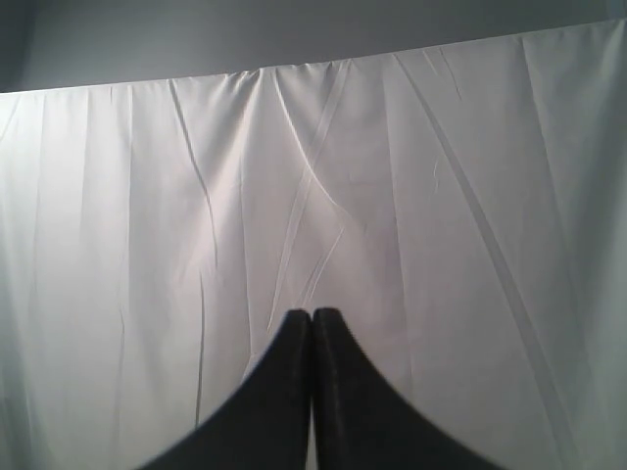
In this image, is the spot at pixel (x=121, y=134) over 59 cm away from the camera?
yes

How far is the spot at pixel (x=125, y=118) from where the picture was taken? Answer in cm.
106 cm

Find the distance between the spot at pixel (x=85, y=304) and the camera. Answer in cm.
99 cm

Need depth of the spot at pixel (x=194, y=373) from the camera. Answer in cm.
90 cm

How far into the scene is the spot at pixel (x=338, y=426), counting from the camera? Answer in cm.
7 cm

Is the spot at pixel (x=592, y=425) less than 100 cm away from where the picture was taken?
yes

